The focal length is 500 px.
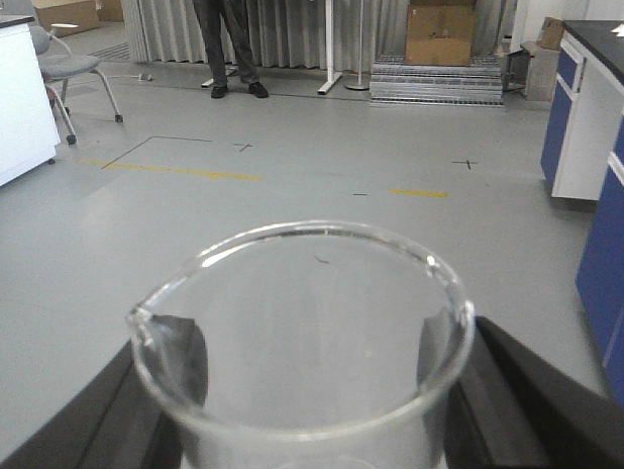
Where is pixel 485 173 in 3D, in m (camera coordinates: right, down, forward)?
(0.917, -0.325, 2.635)

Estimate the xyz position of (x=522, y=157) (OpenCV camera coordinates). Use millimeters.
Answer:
(1189, -438, 2814)

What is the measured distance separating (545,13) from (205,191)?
317.7 cm

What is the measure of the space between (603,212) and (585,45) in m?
0.730

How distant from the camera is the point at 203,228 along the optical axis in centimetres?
218.7

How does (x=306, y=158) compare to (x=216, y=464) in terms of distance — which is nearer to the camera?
(x=216, y=464)

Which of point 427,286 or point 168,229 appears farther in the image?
point 168,229

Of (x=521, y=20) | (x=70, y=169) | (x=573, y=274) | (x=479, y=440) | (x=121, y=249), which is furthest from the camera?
(x=521, y=20)

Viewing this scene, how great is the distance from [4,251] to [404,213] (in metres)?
1.697

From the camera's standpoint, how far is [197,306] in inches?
4.54

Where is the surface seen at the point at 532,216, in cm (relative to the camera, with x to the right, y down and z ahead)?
(98.1, -8.0, 222.2)

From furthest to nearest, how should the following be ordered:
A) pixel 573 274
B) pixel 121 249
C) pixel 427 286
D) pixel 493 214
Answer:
1. pixel 493 214
2. pixel 121 249
3. pixel 573 274
4. pixel 427 286

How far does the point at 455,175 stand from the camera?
2629 mm

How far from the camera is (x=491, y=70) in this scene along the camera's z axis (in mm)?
3776

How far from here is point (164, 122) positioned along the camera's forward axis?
11.334ft

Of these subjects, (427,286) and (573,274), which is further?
(573,274)

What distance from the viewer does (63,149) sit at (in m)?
3.052

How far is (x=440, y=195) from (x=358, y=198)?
40.1 centimetres

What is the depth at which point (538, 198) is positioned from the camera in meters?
2.374

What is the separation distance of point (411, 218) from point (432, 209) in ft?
0.460

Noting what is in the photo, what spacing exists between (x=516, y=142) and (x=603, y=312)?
73.76 inches

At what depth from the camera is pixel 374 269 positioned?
12.5 centimetres

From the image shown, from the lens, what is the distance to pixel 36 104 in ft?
8.754
